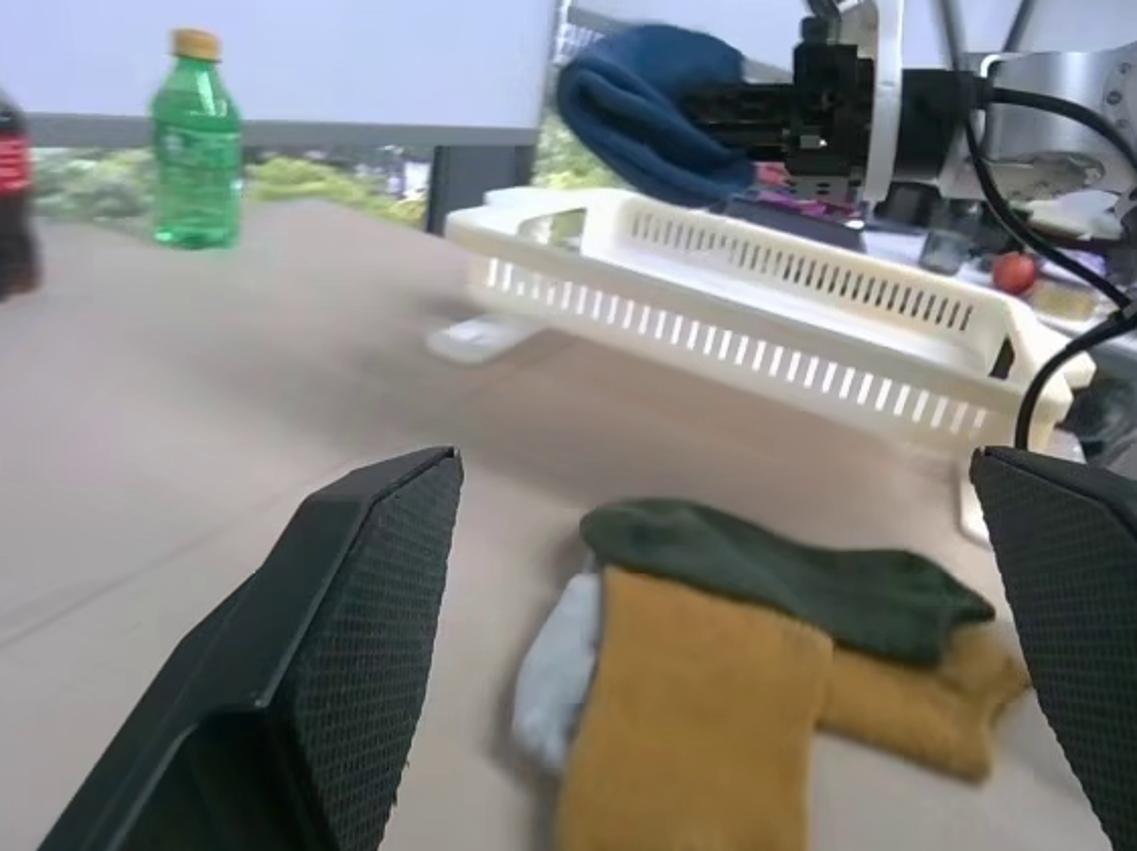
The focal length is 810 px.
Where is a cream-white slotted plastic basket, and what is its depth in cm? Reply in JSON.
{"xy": [913, 355], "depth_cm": 36.1}
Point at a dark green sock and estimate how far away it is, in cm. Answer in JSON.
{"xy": [884, 602], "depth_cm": 34.3}
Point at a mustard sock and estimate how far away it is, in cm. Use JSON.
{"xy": [681, 801], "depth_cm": 22.2}
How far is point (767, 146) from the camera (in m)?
0.341
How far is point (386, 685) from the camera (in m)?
0.074
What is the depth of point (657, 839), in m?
0.210
